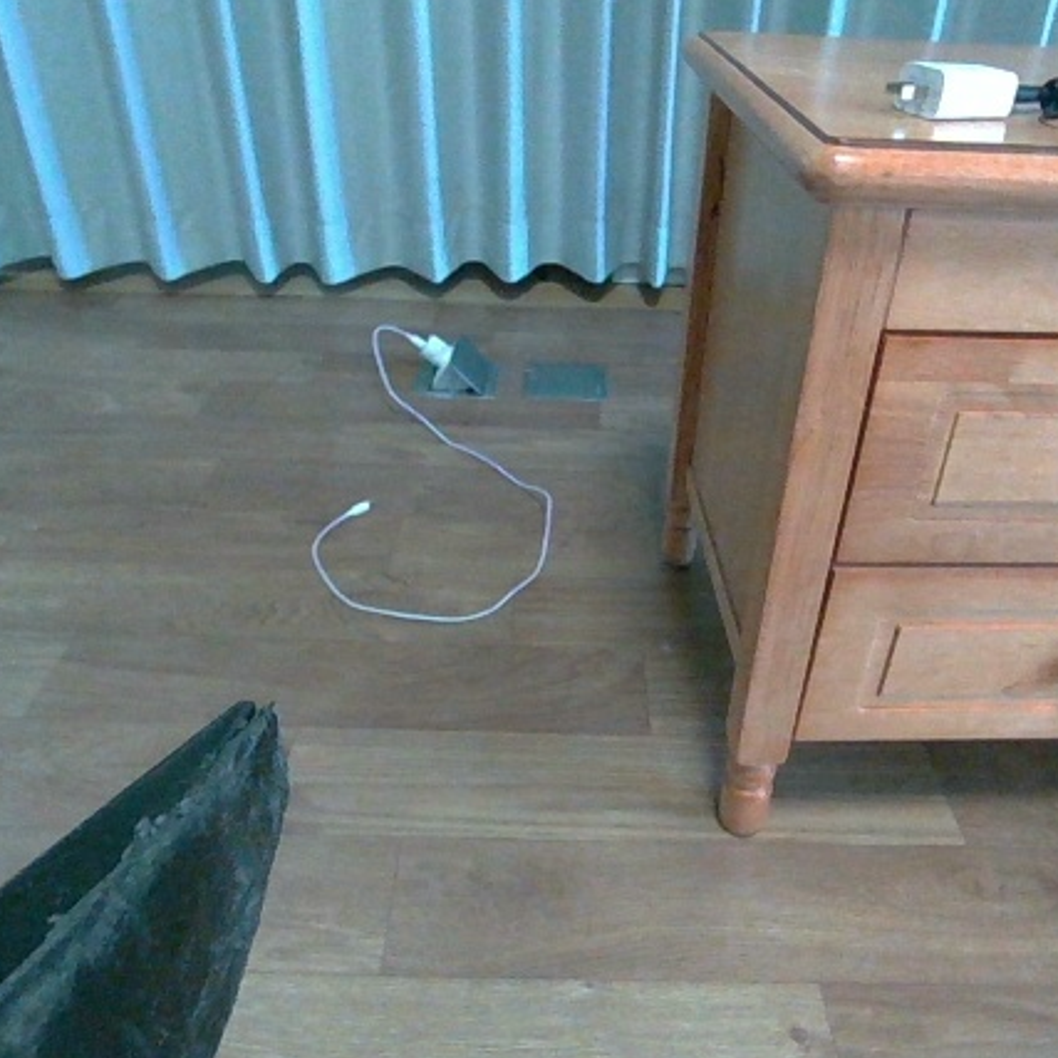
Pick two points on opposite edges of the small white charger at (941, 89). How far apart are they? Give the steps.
Actual size ≈ 6.5 cm
Endpoints: (888, 87), (1016, 94)
Size in the image = √((1016 - 888)² + (94 - 87)²) = 128 px
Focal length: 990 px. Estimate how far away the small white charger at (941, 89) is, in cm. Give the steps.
Depth = focal length · actual size / size in the image = 990 · 6.5 / 128 = 50.3 cm
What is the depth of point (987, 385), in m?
0.535
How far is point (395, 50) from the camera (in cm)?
154.3
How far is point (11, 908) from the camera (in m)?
0.069
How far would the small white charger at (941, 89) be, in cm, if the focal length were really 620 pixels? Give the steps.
Depth = focal length · actual size / size in the image = 620 · 6.5 / 128 = 31.5 cm
